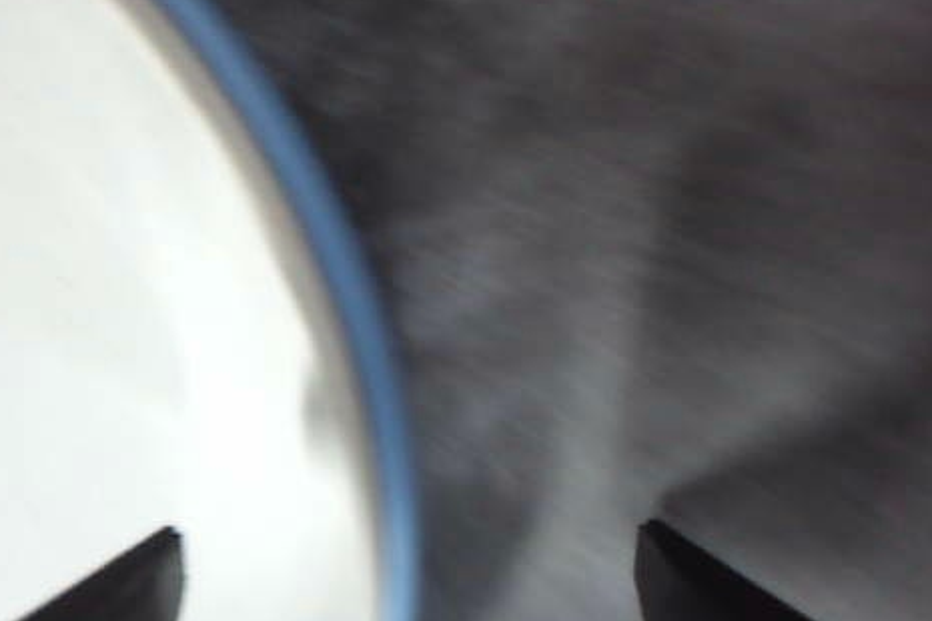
1. What is the separation between the fingertips and the white plate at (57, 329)? A rough figure will do. Use a full sentence.
The white plate is located 0.07 metres from the end effector's fingertips.
